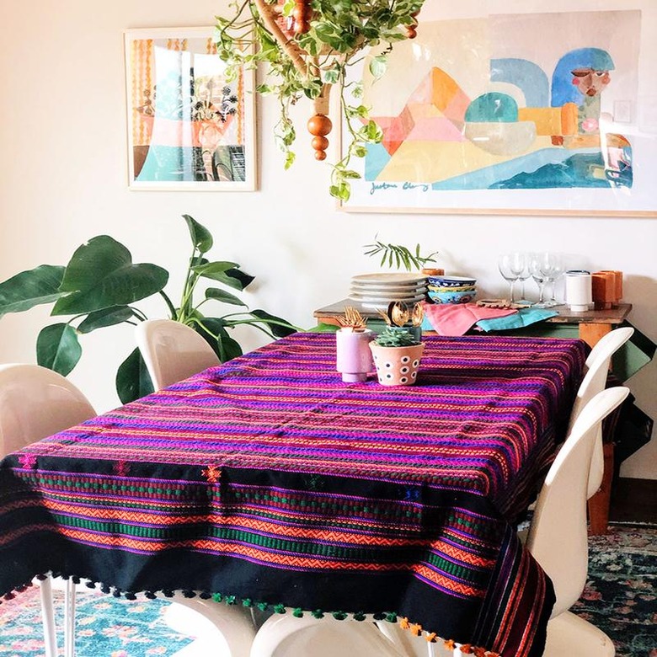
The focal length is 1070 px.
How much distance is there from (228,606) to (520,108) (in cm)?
268

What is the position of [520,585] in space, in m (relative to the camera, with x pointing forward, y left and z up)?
(1.74, -0.31, -0.42)

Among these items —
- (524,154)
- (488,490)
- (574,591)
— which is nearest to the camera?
(488,490)

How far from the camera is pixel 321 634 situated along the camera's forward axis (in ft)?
6.82

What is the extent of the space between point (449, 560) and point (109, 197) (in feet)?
11.3

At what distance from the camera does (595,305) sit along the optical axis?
4.02m

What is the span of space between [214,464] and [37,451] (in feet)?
1.18

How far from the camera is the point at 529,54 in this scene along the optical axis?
4203 millimetres

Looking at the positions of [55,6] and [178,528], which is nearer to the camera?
[178,528]

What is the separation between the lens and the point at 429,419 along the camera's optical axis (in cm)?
223

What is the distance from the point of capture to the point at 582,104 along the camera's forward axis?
4164 millimetres

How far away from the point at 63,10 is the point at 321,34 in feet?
10.2

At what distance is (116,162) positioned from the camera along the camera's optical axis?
4.80 metres

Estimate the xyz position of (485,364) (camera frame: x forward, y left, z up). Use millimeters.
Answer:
(2898, -426, -97)

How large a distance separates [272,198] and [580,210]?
131cm

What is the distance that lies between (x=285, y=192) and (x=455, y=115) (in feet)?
2.64

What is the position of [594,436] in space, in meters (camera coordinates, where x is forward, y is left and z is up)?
(2.07, -0.52, -0.21)

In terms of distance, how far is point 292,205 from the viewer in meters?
4.60

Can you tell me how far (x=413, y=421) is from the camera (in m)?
2.21

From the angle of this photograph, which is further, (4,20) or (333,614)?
(4,20)

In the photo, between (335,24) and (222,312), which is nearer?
(335,24)

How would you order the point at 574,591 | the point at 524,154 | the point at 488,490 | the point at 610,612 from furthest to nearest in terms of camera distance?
1. the point at 524,154
2. the point at 610,612
3. the point at 574,591
4. the point at 488,490

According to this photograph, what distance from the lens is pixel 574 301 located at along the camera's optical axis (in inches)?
156
